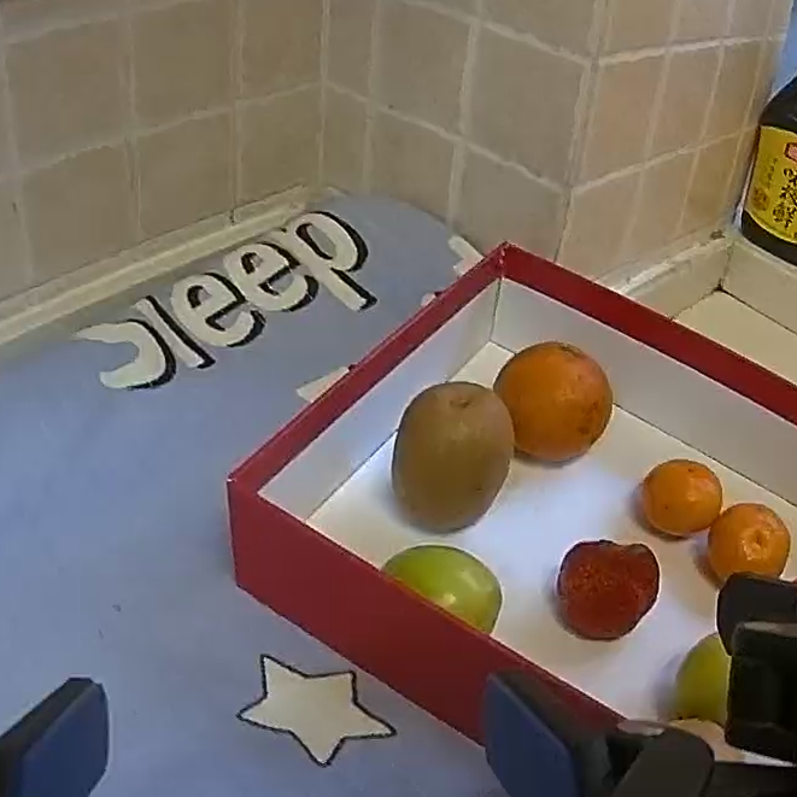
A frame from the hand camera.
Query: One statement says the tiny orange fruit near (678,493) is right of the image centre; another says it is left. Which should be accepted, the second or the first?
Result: the first
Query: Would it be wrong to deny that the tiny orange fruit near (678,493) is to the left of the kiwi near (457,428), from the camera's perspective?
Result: no
